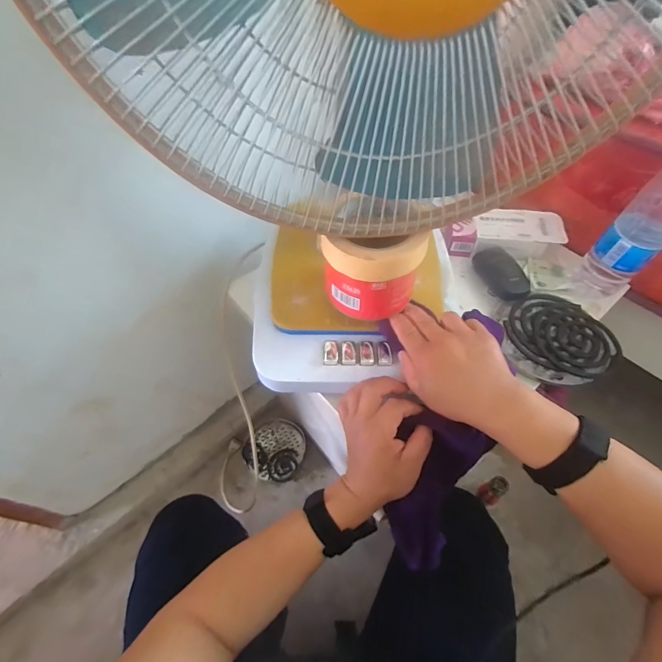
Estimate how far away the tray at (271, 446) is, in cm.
85.9
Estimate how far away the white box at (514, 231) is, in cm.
56.8
